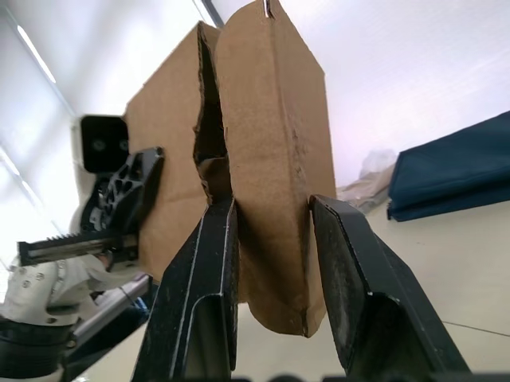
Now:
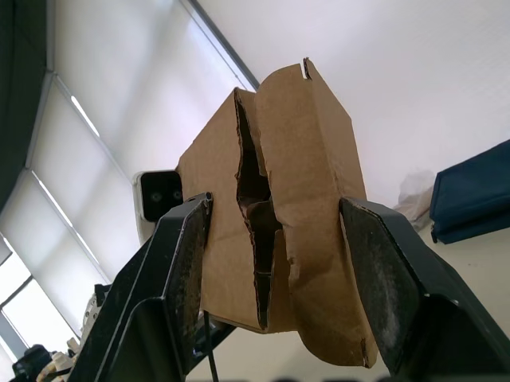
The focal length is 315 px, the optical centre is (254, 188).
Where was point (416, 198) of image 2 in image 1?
[376, 175]
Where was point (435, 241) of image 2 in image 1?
[389, 218]
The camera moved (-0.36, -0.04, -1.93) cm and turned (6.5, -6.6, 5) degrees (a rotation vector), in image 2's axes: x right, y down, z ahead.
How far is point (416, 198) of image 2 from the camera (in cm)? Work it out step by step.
Match in image 1: (376, 175)
Lens distortion: small
Corrected for the turn = (376, 175) rotated by (-6.5, 6.6, -5) degrees = (420, 198)
Shift in x = 420 - 416 = 4 px, too small to triangulate
Estimated depth ~ 65.5 cm
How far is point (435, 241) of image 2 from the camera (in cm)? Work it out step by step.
Match in image 1: (389, 218)
Lens distortion: small
Corrected for the turn = (389, 218) rotated by (-6.5, 6.6, -5) degrees = (441, 243)
Shift in x = 441 - 435 = 6 px, too small to triangulate
Estimated depth ~ 52.1 cm
